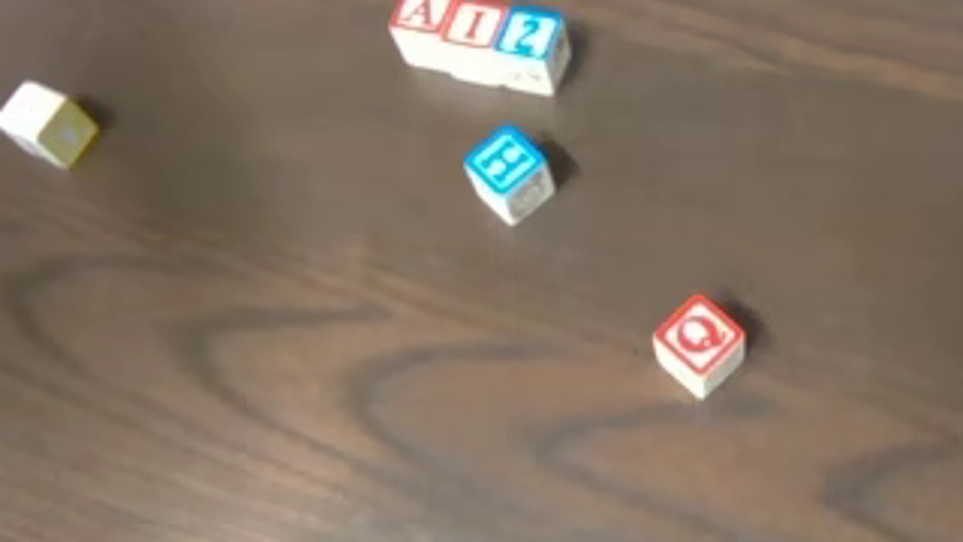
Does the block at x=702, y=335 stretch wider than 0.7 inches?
yes

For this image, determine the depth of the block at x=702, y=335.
Maybe 17.1 inches.

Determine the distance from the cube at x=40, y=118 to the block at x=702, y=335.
It comes to 14.8 inches.

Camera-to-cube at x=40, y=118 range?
Approximately 20.4 inches.

